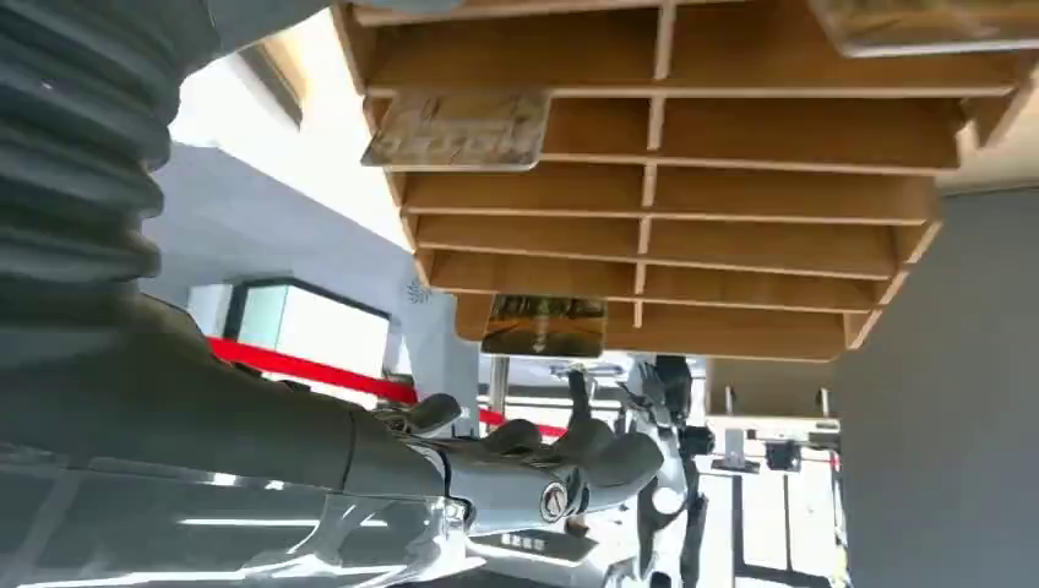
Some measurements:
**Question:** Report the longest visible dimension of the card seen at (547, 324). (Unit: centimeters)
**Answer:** Somewhere around 6 centimeters.

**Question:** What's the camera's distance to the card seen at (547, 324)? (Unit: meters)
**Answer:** About 0.25 meters.

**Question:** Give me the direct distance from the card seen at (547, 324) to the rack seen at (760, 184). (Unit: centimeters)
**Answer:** approx 11 centimeters

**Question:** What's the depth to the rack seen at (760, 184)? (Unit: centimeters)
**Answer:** 21 centimeters or so.

